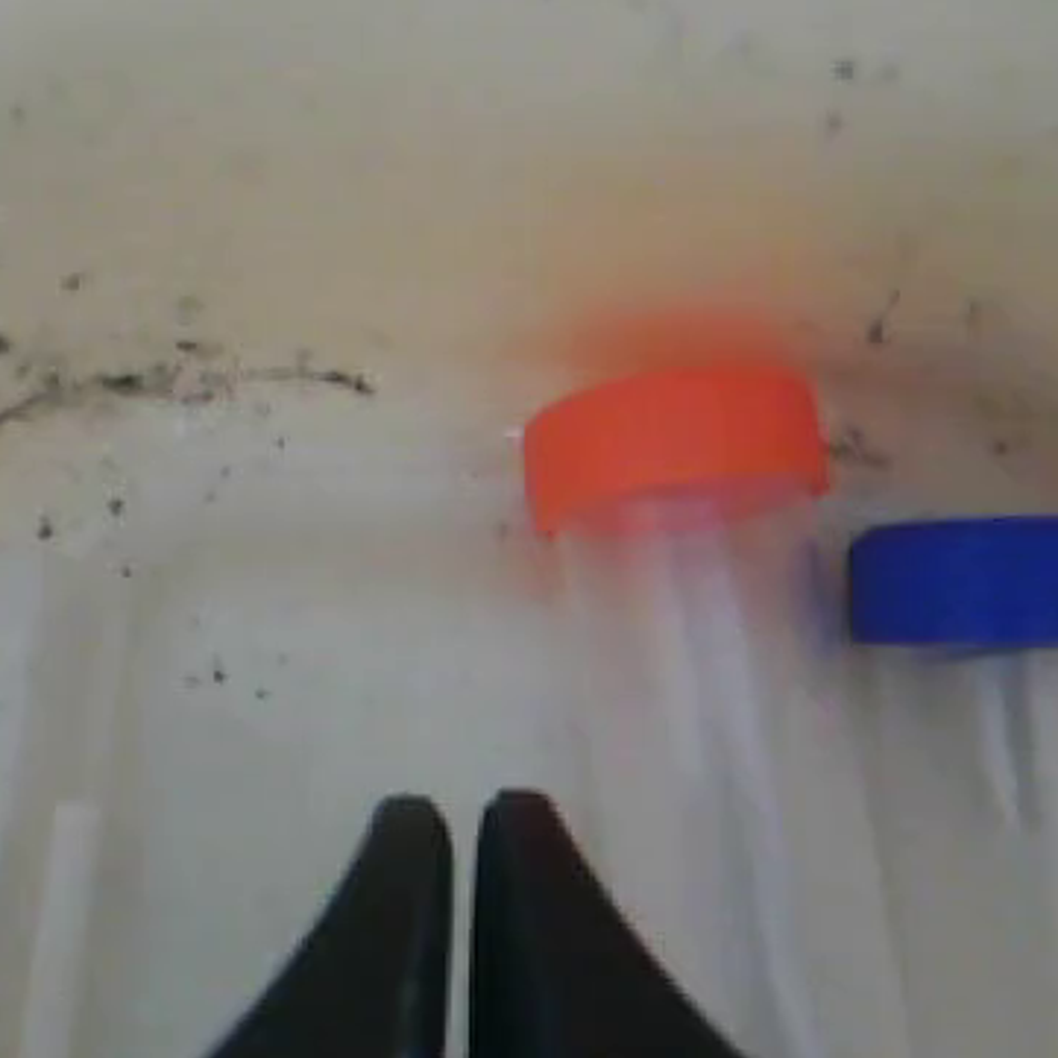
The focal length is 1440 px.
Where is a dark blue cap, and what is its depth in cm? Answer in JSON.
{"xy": [1015, 578], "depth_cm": 15.7}
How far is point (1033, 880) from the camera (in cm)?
16.9
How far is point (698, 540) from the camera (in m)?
0.181
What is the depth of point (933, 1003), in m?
0.167
